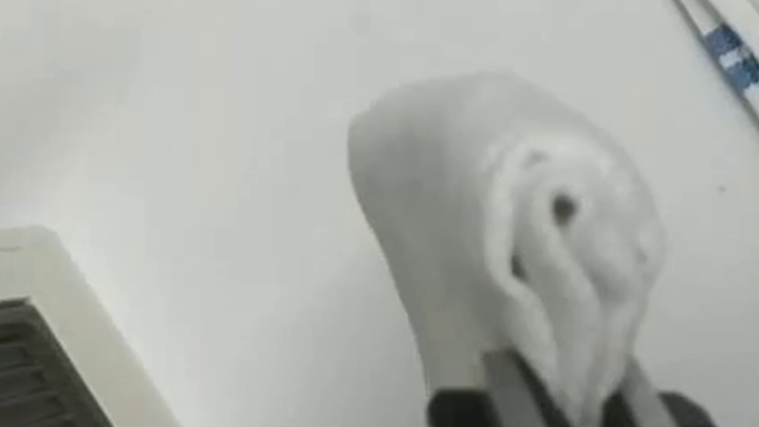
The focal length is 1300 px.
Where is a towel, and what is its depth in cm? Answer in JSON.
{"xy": [506, 202], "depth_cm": 16.8}
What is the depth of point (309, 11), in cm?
52.5
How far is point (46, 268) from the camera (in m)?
0.54
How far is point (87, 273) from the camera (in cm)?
57.1
